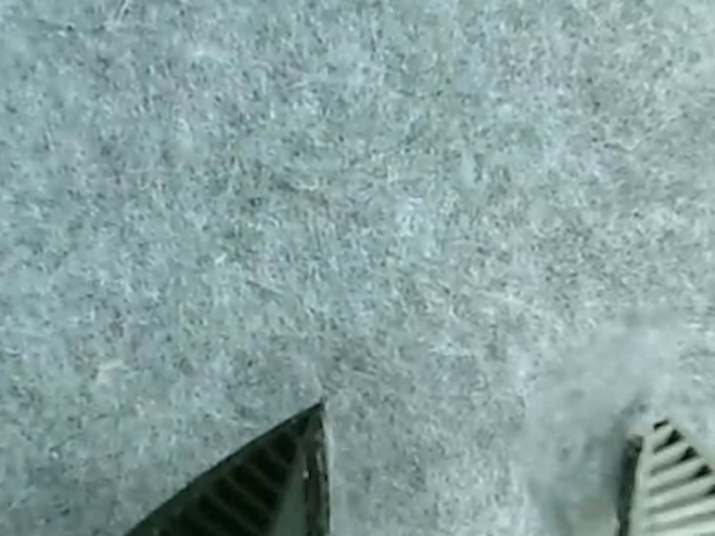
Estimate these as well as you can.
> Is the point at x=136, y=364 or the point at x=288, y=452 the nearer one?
the point at x=288, y=452
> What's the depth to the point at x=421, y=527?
approximately 15.7 centimetres
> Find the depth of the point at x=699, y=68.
approximately 15.4 centimetres
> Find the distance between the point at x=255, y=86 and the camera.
approximately 15.0 centimetres
